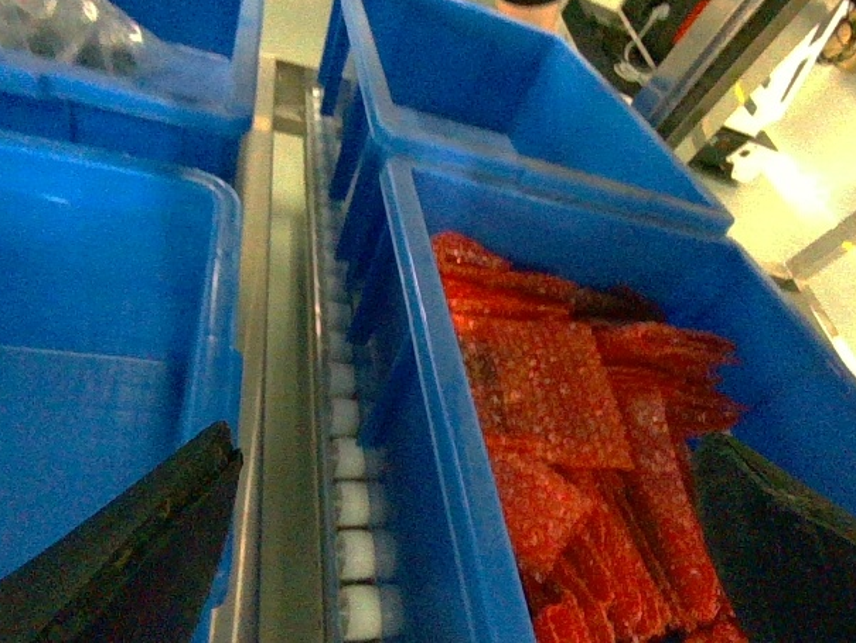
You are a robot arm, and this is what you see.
Estimate the gripper-frame move that brings the fingertips to the blue box at column 45, row 94.
Answer:
Left: 9.1 inches / up: 0.7 inches / forward: 10.5 inches.
